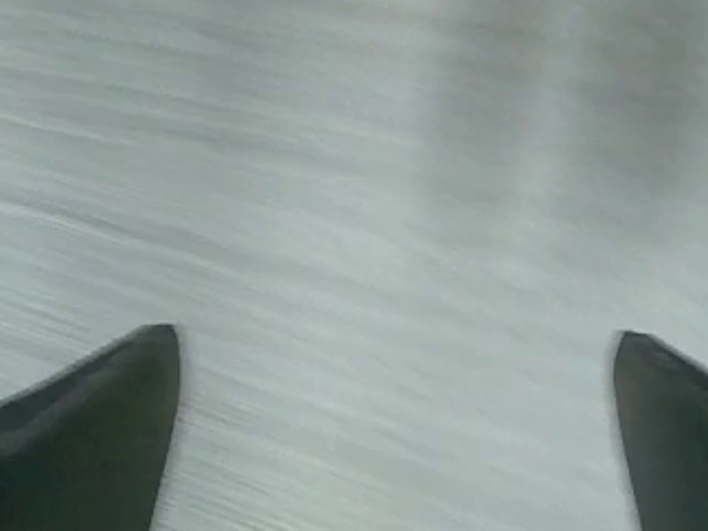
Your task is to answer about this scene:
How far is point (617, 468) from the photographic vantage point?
260 millimetres

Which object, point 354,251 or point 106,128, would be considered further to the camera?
point 106,128

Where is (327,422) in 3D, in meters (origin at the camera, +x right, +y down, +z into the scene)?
(-0.009, 0.055, 0.304)

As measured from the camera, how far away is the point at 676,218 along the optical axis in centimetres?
22.9

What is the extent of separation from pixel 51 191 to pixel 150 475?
21.2cm

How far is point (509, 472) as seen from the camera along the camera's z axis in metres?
0.278

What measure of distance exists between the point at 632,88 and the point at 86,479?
0.172 m

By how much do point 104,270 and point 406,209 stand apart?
0.420 ft

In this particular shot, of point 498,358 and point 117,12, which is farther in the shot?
point 117,12

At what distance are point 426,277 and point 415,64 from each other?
2.58 inches

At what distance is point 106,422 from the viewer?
0.393 ft

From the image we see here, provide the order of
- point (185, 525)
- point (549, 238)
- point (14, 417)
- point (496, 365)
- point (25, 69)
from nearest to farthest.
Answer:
point (14, 417) < point (549, 238) < point (496, 365) < point (25, 69) < point (185, 525)

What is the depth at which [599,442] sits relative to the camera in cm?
26.0

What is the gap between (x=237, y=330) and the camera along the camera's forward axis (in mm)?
308

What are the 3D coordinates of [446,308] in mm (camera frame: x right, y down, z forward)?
(29, 13, 269)

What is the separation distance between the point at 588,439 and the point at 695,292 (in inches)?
2.32

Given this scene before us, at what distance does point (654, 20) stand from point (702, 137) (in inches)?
1.30

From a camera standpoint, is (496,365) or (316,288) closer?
(496,365)

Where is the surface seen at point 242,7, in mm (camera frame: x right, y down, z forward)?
(-34, -80, 267)

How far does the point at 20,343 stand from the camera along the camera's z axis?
361 millimetres

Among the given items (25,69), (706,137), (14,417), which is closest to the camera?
(14,417)

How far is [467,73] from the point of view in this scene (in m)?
0.243

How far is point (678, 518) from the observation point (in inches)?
4.52
